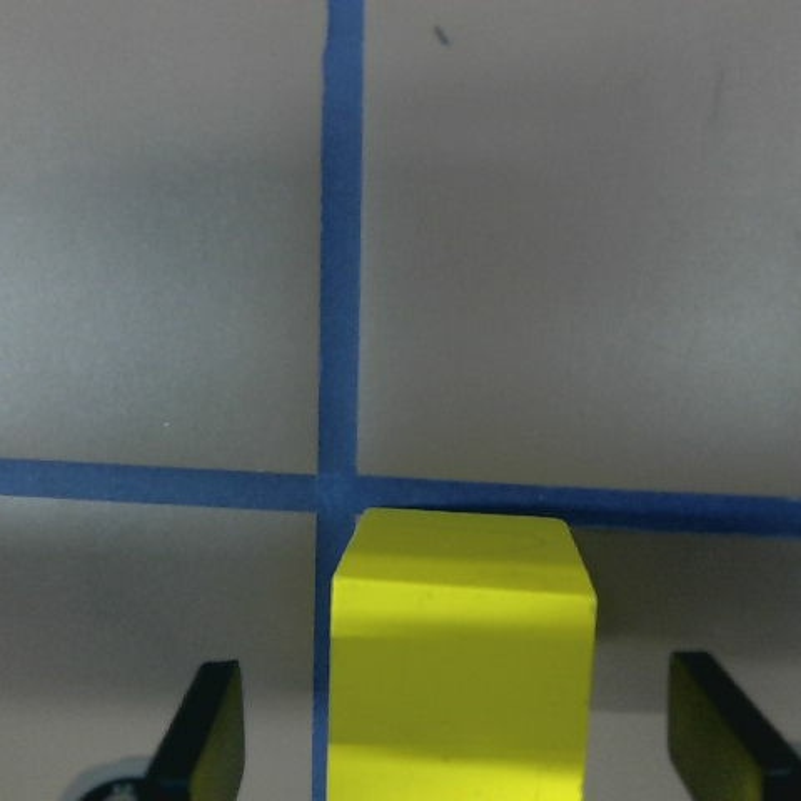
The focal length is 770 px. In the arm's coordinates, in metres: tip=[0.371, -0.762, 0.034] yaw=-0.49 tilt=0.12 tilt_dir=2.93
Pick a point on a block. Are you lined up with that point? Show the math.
Block: pixel (463, 613)
Going straight down, the gripper lands at: (451, 680)
Offset right in the image ~ 0.003 m
Offset up in the image ~ 0.021 m
Image right, in the arm's axes = (cos(yaw), sin(yaw)) = (cos(-0.49), sin(-0.49)) = (0.882, -0.471)
Image up, in the arm's axes = (-sin(yaw), cos(yaw)) = (0.471, 0.882)
Move = offset right * image right + offset up * image up = 0.003 * (0.882, -0.471) + 0.021 * (0.471, 0.882) = (0.013, 0.017) m
New position = tip + move = (0.371, -0.762) + (0.013, 0.017) = (0.384, -0.745) m
Length of the move = sqrt(0.013**2 + 0.017**2) = 0.021 m
Lined up (within 0.02 m)? 0.021 >= 0.02, so no
